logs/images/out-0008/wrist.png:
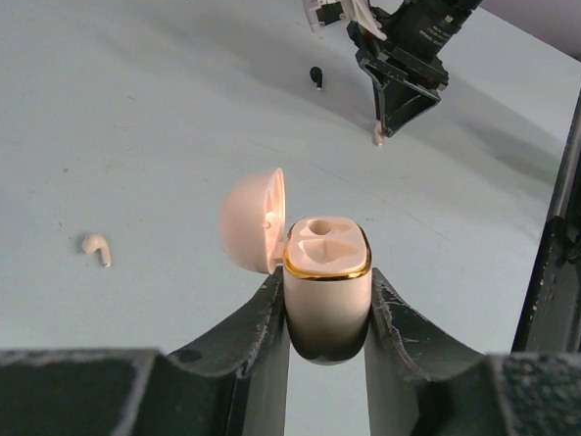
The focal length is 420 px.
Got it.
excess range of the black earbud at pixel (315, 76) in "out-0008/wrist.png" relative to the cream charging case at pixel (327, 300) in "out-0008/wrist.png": 16.1 in.
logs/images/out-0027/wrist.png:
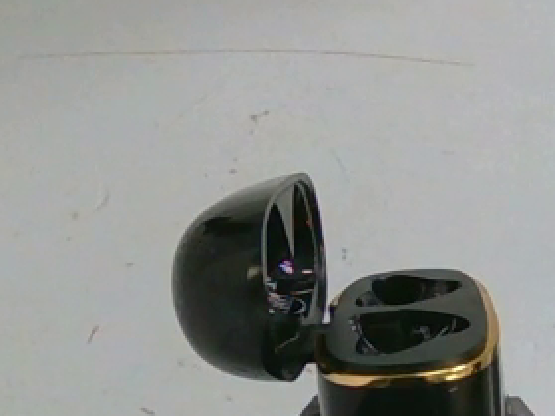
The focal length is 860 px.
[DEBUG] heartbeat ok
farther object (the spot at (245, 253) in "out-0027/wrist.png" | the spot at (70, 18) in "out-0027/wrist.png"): The spot at (70, 18) in "out-0027/wrist.png".
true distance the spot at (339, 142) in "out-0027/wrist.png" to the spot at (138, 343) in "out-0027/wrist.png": 4.5 in.
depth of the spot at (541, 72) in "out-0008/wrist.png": 23.5 in.
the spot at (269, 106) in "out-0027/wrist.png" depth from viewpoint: 14.6 in.
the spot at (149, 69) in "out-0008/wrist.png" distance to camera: 19.3 in.
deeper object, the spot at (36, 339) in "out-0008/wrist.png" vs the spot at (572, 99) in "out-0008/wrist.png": The spot at (572, 99) in "out-0008/wrist.png".
